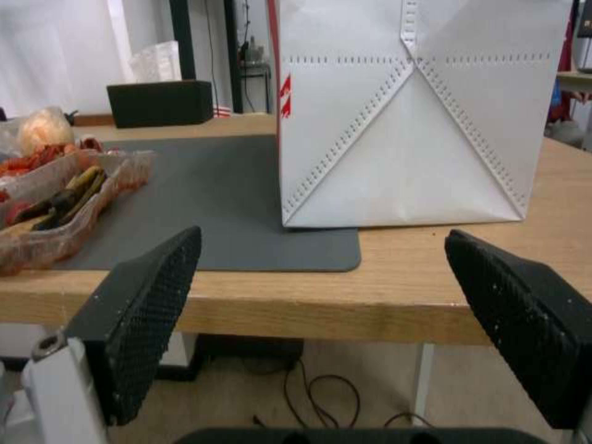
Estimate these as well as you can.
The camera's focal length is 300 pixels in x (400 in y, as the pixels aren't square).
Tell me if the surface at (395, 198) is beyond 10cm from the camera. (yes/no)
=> Yes.
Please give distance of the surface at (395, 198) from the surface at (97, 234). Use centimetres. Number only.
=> 24.8
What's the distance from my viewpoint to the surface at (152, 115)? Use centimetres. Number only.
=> 71.5
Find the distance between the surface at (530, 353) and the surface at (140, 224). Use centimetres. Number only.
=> 27.3
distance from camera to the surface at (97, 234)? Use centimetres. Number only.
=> 25.1
